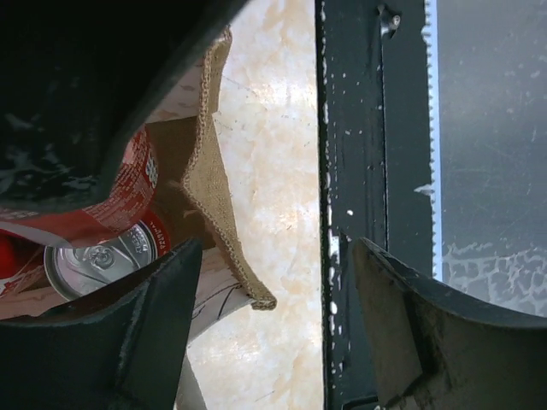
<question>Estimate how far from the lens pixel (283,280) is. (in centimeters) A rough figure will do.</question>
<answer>roughly 32 centimeters</answer>
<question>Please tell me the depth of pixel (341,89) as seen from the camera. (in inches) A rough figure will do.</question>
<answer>roughly 13 inches</answer>
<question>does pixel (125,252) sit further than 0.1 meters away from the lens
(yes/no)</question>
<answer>yes</answer>
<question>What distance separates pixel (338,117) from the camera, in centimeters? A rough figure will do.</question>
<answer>roughly 32 centimeters</answer>
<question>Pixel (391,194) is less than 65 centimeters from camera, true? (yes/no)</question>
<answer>yes</answer>
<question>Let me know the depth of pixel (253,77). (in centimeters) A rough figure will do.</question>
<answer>roughly 30 centimeters</answer>
